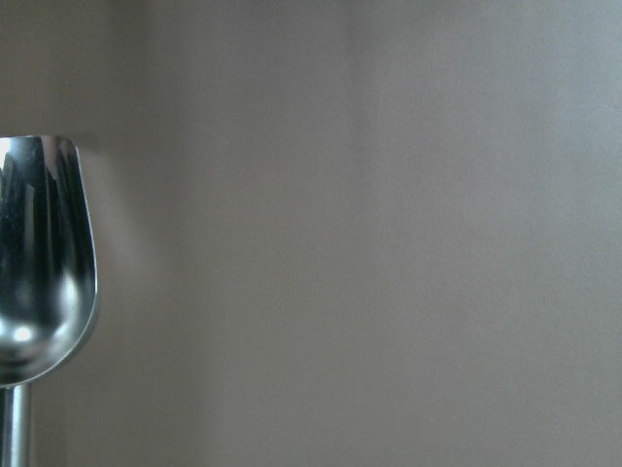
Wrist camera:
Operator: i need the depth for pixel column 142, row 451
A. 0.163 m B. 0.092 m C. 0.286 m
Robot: C
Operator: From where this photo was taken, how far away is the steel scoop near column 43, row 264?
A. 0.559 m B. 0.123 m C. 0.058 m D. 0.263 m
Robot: D
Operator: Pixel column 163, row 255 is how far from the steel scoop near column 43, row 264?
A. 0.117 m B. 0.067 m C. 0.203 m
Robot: B
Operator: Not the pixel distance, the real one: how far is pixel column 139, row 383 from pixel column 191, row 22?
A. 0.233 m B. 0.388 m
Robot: A
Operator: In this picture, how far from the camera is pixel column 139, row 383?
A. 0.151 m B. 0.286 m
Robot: B
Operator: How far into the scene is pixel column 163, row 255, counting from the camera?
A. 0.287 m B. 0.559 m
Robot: A
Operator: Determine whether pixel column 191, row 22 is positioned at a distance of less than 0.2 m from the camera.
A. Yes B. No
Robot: B
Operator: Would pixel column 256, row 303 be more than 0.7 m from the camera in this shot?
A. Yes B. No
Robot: B
